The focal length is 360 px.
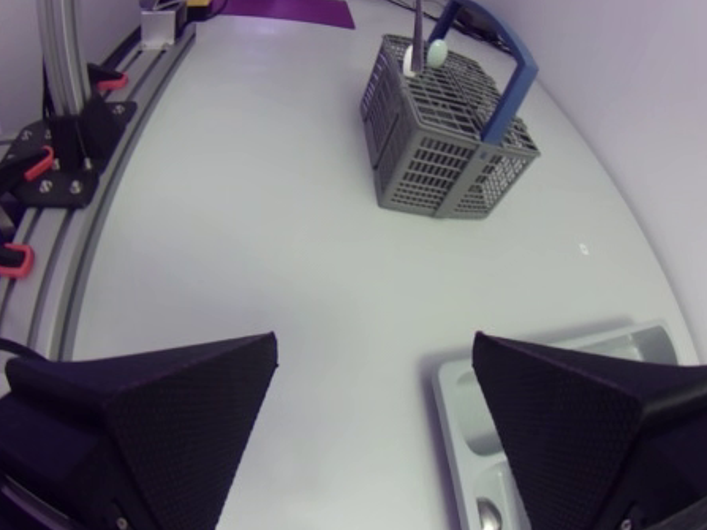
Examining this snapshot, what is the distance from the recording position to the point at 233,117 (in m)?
0.414

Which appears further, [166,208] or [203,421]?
[166,208]

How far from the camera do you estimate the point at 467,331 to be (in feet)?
1.087

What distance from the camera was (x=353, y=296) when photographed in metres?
0.322

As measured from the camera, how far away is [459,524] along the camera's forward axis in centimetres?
22.6

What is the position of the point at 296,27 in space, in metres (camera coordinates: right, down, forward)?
(-0.127, -0.489, 0.624)

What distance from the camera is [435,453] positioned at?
25.9cm

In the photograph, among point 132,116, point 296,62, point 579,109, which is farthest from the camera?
point 579,109

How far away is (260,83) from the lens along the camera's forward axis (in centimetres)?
47.3

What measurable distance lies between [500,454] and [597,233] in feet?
1.441

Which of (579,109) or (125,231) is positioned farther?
(579,109)

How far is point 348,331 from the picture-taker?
302 mm

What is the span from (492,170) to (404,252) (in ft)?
0.409

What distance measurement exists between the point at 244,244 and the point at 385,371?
0.553 ft

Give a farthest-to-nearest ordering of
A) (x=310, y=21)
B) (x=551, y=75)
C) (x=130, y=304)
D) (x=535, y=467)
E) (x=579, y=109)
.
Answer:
(x=551, y=75), (x=579, y=109), (x=310, y=21), (x=130, y=304), (x=535, y=467)

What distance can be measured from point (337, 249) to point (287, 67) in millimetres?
363

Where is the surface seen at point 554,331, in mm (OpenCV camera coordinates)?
(227, 78, 359)

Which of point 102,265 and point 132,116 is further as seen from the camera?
point 132,116

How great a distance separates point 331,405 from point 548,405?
223 millimetres

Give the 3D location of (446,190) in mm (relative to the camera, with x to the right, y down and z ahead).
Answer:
(96, -77, 358)

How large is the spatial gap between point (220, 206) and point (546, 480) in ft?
1.128

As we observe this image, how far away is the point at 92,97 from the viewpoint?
24.5 cm

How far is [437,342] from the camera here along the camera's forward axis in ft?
1.041
